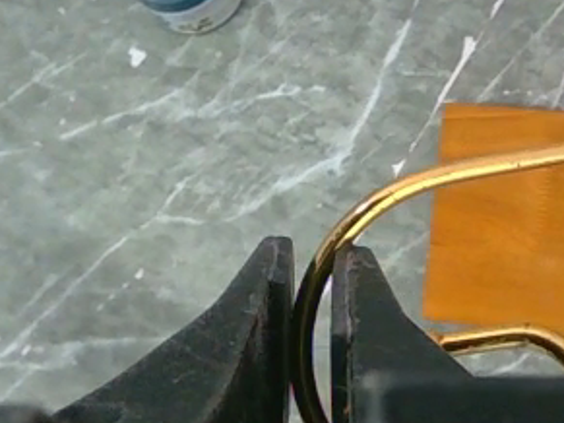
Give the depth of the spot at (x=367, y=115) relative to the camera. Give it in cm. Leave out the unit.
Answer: 49.2
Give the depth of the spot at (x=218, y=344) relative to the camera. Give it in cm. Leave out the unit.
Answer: 9.8
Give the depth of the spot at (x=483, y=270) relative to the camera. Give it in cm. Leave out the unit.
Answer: 44.4
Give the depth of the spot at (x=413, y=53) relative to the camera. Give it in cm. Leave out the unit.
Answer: 49.1
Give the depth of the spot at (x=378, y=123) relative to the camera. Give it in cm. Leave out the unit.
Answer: 49.0
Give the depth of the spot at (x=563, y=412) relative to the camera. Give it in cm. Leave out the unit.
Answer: 3.4
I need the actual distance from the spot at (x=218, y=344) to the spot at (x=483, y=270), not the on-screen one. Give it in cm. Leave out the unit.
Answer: 36.5
